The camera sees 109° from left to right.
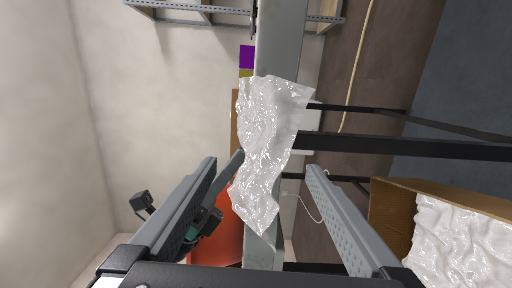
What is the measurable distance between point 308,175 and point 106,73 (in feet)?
8.690

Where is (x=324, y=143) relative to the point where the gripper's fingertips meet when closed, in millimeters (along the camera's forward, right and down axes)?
(129, 106, -23)

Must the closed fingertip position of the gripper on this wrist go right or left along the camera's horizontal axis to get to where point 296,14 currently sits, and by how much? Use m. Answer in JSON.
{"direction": "right", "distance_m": 0.038}

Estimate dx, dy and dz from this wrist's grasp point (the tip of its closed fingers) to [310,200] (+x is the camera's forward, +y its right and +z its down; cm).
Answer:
(191.7, 61.7, 62.2)

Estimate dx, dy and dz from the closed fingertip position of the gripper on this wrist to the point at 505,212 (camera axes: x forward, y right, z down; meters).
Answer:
(0.043, 0.282, 0.056)

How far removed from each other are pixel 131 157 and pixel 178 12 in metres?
1.779

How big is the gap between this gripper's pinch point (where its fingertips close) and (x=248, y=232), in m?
0.169

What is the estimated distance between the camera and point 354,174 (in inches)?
49.71

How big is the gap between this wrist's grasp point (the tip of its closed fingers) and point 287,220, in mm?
2806

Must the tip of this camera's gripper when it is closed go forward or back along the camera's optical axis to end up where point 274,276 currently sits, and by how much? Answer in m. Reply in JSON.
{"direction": "back", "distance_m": 0.113}

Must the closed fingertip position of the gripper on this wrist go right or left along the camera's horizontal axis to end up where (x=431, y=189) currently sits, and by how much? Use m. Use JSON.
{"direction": "right", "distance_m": 0.288}

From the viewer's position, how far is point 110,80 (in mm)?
2045

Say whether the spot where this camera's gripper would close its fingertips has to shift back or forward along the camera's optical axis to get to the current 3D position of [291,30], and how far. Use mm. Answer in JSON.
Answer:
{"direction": "forward", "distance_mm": 34}

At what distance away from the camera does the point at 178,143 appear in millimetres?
2294

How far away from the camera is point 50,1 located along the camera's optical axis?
1645 millimetres

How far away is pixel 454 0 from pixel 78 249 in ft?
11.654

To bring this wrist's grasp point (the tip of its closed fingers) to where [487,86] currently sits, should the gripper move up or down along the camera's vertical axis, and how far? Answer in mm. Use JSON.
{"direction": "up", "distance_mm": 204}

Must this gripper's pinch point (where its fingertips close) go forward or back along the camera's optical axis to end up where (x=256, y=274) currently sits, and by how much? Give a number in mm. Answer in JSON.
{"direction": "back", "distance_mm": 113}

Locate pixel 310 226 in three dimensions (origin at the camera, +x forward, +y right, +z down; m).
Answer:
(2.034, 0.607, 0.918)

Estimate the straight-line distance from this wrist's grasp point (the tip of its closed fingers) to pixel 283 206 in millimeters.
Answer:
2636
